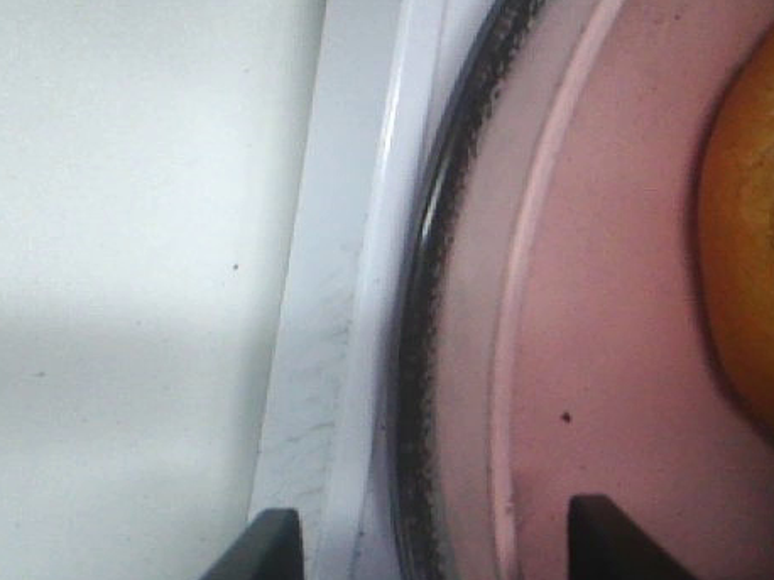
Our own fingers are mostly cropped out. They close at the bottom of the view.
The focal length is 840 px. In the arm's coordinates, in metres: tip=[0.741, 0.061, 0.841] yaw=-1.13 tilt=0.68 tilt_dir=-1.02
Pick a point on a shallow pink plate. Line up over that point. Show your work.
Shallow pink plate: at (583, 224)
Going straight down, the gripper lands at: (194, 409)
Gap right in the picture ≈ 0.051 m
Gap up in the picture ≈ 0.041 m
Picture right, in the arm's axes = (cos(yaw), sin(yaw)) = (cos(-1.13), sin(-1.13)) = (0.427, -0.904)
Picture up, in the arm's axes = (-sin(yaw), cos(yaw)) = (0.904, 0.427)
Move = gap right × picture right + gap up × picture up = 0.051 × (0.427, -0.904) + 0.041 × (0.904, 0.427) = (0.059, -0.029) m
Goal = tip + move = (0.741, 0.061) + (0.059, -0.029) = (0.800, 0.032) m
Distance to move = √(0.059² + (-0.029)²) = 0.066 m
Already lined up (within 0.02 m)? 0.066 ≥ 0.02, so no
